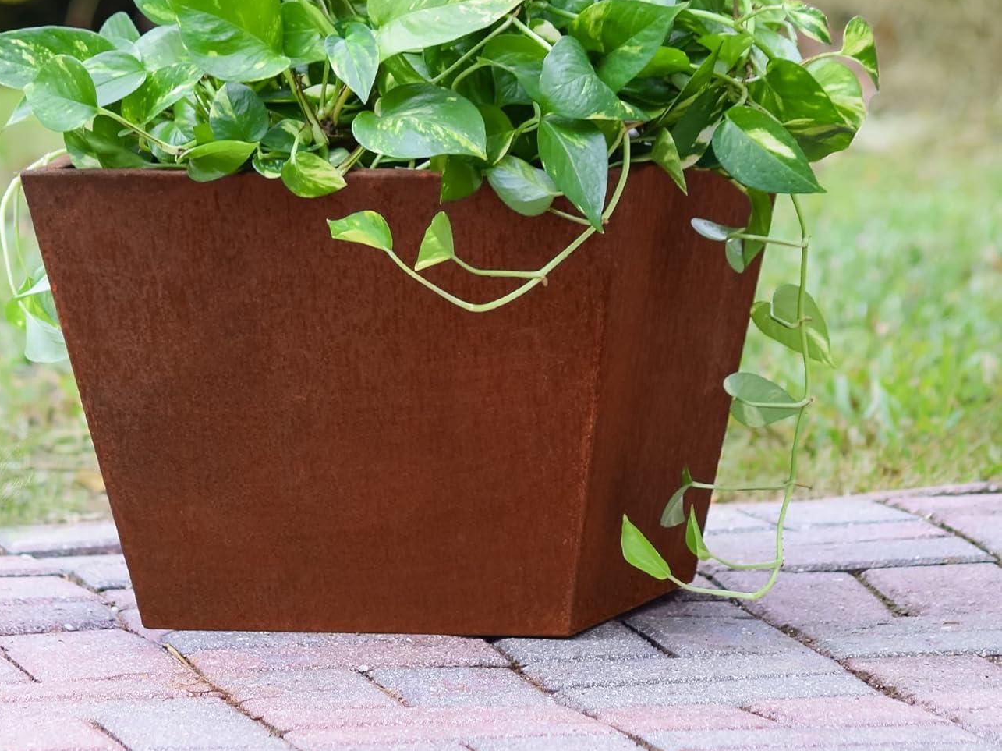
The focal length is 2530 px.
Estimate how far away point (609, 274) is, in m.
2.111
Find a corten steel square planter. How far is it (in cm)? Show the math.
Position in the image: (386, 399)
Opposite edges: (76, 370), (725, 423)
Span in pixels = sqrt((725 - 76)**2 + (423 - 370)**2) = 651 px
Physical span ~ 56.5 cm
Depth = focal length * physical span / span in pixels = 2530 * 56.5 / 651 = 219.6 cm
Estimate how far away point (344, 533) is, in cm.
221.9
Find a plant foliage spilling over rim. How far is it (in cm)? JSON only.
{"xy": [459, 61], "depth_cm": 212.0}
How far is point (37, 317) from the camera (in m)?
2.376
